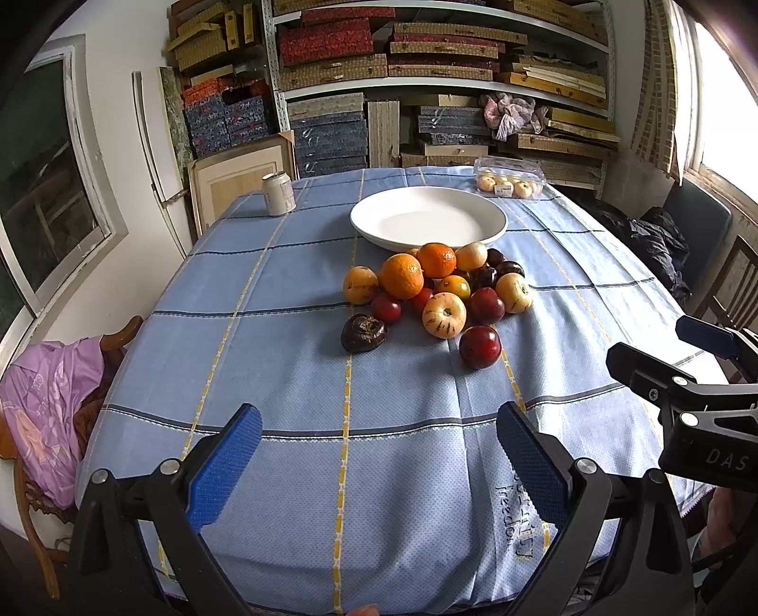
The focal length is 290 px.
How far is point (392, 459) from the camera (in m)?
0.211
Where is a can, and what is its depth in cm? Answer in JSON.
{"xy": [277, 185], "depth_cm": 52.7}
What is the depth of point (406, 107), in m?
1.286
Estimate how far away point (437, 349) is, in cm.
28.9
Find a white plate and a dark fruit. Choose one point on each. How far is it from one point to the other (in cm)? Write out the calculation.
White plate: at (398, 219), depth ≈ 49.7 cm
Dark fruit: at (364, 332), depth ≈ 28.7 cm
Difference in the image plane ≈ 20.0 cm
Depth difference = 49.7 − 28.7 = 21.0 cm
Total distance = √(difference in the image plane² + depth difference²) = √(20.0² + 21.0²) = 29.0 cm
